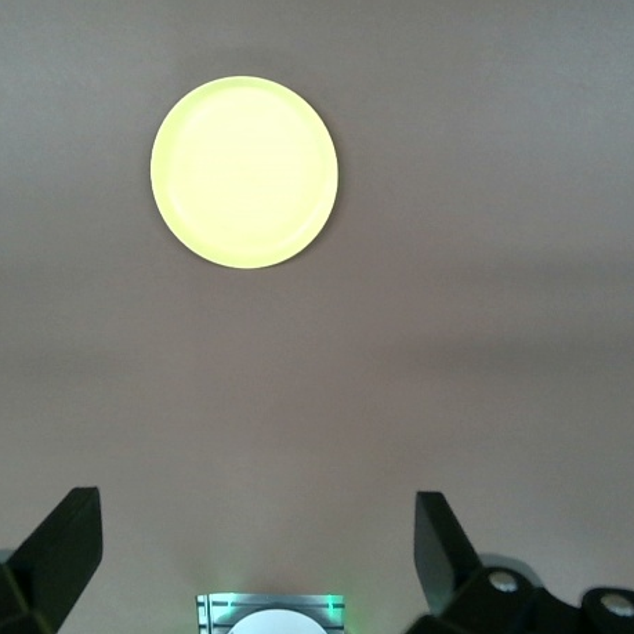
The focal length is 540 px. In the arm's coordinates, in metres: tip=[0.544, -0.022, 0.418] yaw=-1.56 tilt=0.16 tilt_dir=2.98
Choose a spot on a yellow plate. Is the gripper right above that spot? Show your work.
Yellow plate: at (245, 169)
Spot straight below the gripper: (295, 260)
Gap right in the image ≈ -0.049 m
Gap up in the image ≈ 0.096 m
Image right, in the arm's axes = (cos(yaw), sin(yaw)) = (cos(-1.56), sin(-1.56)) = (0.011, -1.000)
Image up, in the arm's axes = (-sin(yaw), cos(yaw)) = (1.000, 0.011)
Move = gap right × image right + gap up × image up = -0.049 × (0.011, -1.000) + 0.096 × (1.000, 0.011) = (0.095, 0.050) m
Goal = tip + move = (0.544, -0.022) + (0.095, 0.050) = (0.639, 0.028) m
Length of the move = √(0.095² + 0.050²) = 0.107 m
Lined up (within 0.02 m)? 0.107 ≥ 0.02, so no
